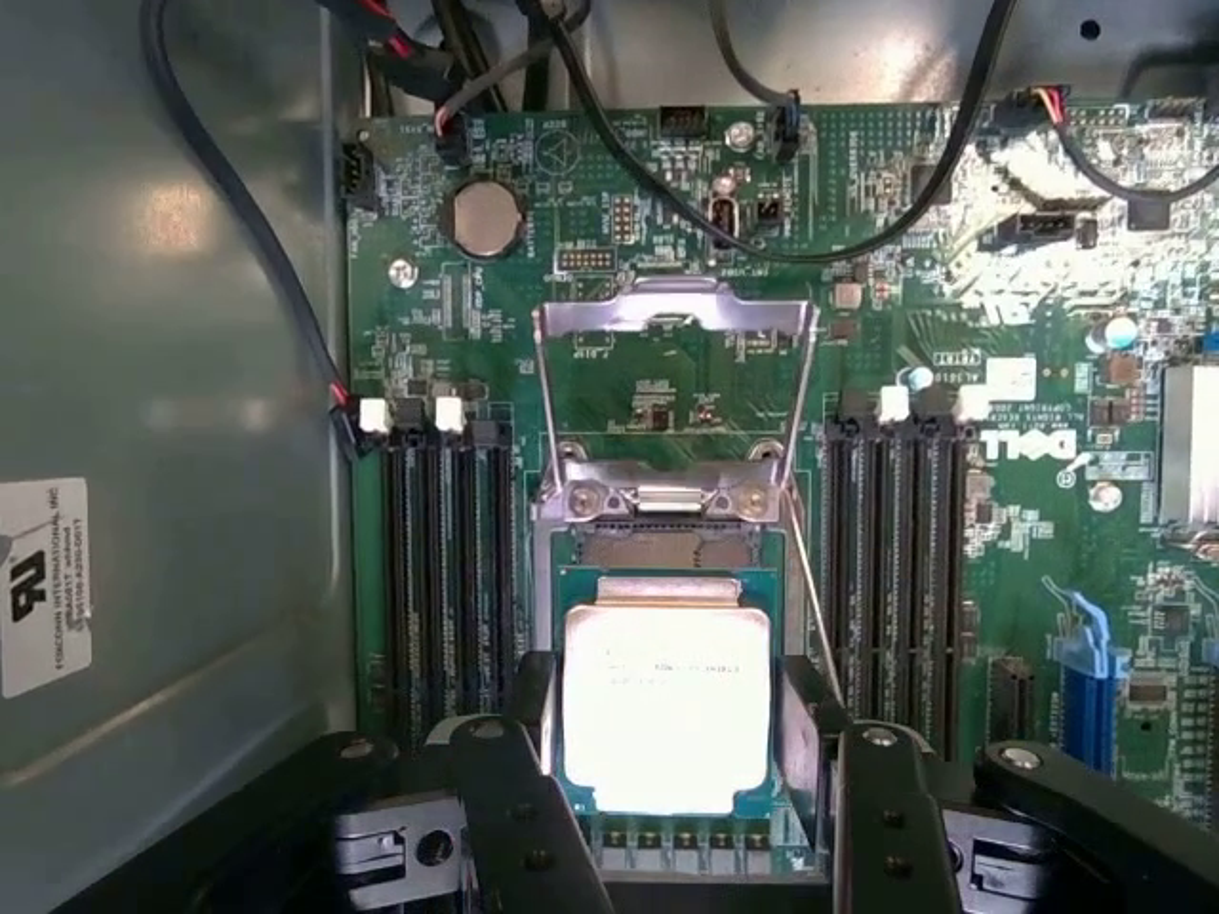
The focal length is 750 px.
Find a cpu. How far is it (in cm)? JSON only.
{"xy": [667, 699], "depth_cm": 14.1}
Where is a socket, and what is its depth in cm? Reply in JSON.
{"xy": [667, 545], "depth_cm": 20.7}
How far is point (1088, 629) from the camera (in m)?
0.196
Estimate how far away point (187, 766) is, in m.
0.146
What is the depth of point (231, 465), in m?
0.160
